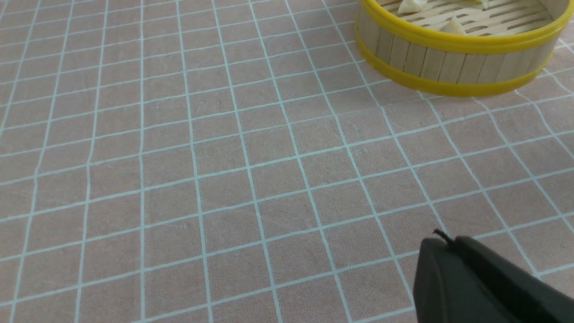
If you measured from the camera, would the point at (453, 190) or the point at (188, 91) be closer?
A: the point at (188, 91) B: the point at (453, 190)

B

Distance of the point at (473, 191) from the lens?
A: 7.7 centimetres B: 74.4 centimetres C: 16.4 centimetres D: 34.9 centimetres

D

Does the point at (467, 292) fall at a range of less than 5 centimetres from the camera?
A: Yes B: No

B

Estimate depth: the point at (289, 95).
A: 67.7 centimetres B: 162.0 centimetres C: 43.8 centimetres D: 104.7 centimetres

C

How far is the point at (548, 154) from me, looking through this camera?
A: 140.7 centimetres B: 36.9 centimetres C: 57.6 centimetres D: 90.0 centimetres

B

